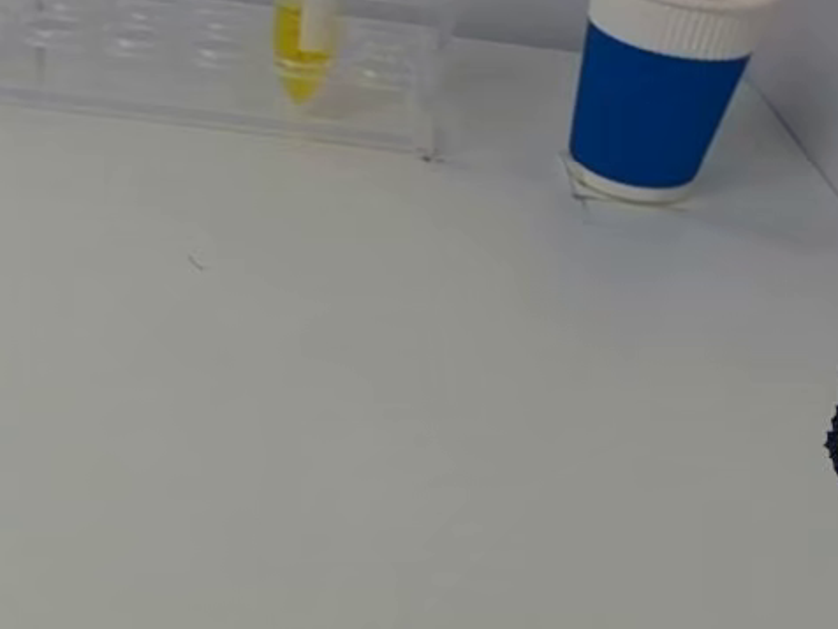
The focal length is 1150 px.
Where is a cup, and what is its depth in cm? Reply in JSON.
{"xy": [673, 41], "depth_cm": 45.6}
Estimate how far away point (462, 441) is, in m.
0.36
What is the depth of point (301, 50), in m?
0.50
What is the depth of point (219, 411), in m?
0.35
